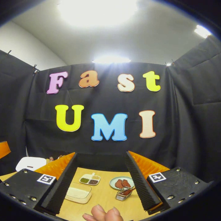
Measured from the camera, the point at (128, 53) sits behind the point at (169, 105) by 1.442 m.
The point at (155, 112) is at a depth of 0.958 m.
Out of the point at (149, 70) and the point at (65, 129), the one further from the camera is the point at (149, 70).
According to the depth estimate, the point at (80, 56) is 2.529 m from the camera.
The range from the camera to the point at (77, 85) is 1.026 m.
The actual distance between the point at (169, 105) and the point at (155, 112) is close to 0.196 m.
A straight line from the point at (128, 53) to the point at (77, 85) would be 2.245 m long.
